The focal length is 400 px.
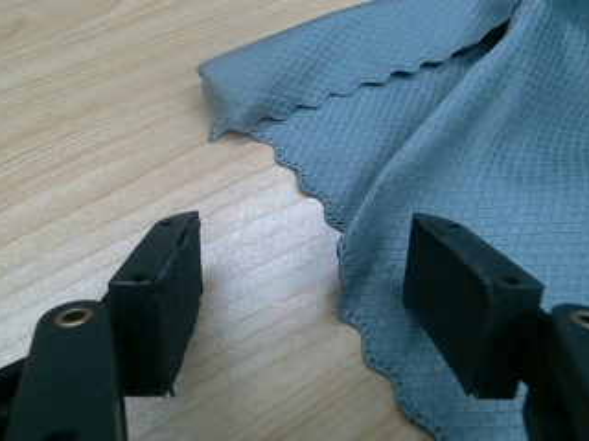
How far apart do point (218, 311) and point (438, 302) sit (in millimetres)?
54

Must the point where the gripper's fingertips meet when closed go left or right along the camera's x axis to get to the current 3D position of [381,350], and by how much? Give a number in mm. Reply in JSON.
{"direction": "right", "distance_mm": 19}

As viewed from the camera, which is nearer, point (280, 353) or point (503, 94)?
point (280, 353)

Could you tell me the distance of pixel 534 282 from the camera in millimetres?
68

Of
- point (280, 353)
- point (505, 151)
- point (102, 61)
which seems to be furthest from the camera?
point (102, 61)

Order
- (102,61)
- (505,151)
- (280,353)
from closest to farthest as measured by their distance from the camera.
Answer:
1. (280,353)
2. (505,151)
3. (102,61)

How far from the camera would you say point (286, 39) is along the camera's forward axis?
13.3 cm

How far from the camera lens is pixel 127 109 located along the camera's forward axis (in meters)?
0.14

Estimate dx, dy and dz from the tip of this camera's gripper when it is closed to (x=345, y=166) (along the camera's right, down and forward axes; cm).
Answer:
(1.3, -2.3, 0.3)

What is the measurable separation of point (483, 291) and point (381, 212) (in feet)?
0.12

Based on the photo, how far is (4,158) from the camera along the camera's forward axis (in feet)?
0.41

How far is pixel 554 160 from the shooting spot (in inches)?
4.75

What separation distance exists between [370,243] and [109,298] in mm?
61

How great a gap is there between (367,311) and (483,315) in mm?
29

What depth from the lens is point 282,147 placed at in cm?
13.0

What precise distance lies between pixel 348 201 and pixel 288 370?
1.87 inches

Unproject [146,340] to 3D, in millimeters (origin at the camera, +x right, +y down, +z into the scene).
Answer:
(-25, 20, 65)

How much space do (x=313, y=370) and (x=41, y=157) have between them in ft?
0.36

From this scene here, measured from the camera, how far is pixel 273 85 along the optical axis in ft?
0.41

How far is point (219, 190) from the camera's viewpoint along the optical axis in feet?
0.40

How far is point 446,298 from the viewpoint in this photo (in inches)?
3.14

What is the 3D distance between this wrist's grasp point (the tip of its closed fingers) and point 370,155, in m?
0.04

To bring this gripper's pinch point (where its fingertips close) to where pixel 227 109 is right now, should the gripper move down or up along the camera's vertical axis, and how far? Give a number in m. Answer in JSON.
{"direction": "up", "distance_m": 0.043}

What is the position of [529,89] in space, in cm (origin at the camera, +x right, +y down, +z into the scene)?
(7.3, -4.1, 13.0)

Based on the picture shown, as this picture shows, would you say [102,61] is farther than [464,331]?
Yes

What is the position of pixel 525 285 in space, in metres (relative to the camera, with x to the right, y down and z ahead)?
(0.037, 0.010, 0.067)

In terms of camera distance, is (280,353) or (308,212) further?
(308,212)
